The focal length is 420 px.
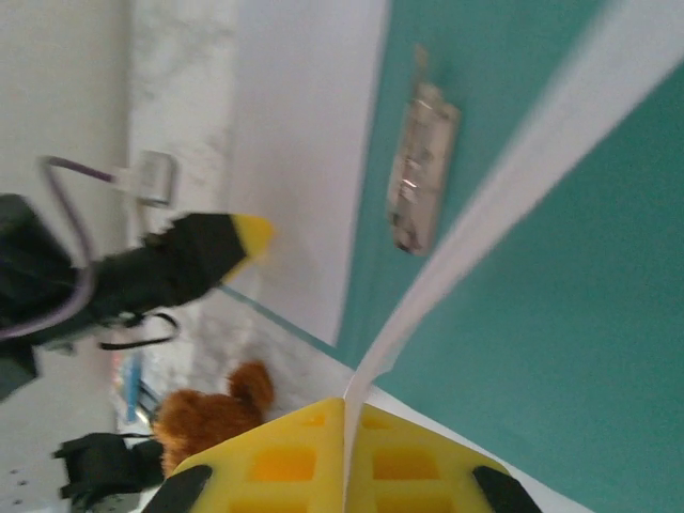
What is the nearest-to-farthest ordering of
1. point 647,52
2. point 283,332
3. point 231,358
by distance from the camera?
point 647,52 < point 283,332 < point 231,358

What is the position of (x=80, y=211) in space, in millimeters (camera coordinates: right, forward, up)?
(-452, 722, 85)

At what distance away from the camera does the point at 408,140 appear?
295mm

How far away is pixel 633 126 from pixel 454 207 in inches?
4.03

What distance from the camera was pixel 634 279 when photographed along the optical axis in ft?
0.658

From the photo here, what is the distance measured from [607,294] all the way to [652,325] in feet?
0.075

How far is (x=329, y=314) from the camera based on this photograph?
0.357 metres

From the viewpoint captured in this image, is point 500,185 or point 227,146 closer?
point 500,185

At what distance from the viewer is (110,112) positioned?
736 millimetres

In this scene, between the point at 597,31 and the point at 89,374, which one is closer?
the point at 597,31

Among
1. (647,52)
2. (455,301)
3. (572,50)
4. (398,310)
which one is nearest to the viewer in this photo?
(647,52)

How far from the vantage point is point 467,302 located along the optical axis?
26.3cm

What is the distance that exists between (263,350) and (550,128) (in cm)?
32.8

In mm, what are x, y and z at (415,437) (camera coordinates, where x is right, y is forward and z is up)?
(13, 73, -31)

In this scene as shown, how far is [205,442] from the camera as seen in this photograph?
38.3 centimetres

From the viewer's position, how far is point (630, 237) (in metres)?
0.201

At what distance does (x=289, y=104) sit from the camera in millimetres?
394

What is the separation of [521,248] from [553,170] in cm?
4.5

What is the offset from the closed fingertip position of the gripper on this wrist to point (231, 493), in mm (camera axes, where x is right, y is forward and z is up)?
(-16, -35, 4)

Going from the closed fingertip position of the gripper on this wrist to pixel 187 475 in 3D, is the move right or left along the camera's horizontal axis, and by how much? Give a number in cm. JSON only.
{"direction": "left", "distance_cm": 2.3}

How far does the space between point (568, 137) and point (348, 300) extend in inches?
7.62

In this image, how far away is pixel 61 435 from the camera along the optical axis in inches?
28.89

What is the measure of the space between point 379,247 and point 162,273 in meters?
0.165

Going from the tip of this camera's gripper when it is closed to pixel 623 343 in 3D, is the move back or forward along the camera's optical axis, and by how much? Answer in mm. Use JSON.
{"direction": "forward", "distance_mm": 111}

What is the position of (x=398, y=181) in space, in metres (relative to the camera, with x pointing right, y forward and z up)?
(0.040, 0.302, 0.057)

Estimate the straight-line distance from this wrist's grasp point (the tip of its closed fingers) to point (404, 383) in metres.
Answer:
0.220

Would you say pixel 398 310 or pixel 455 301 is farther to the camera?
pixel 398 310
